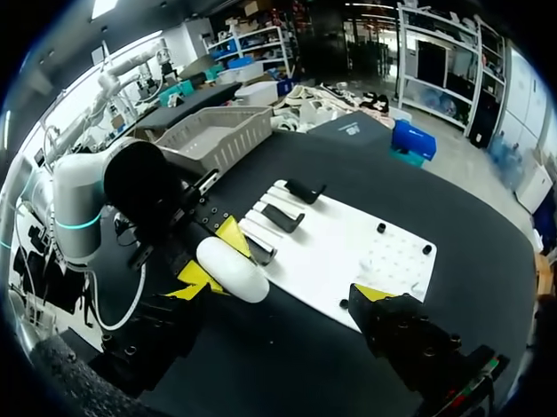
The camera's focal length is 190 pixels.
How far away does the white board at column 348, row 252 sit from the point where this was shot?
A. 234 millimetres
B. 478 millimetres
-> A
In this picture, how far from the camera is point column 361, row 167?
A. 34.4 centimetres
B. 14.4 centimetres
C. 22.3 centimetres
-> A
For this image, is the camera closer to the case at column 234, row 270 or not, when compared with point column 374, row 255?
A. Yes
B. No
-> A
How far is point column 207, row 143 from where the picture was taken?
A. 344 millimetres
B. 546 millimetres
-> B
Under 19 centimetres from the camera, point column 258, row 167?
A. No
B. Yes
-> A
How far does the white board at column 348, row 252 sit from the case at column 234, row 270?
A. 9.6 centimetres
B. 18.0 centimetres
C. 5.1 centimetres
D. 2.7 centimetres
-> B
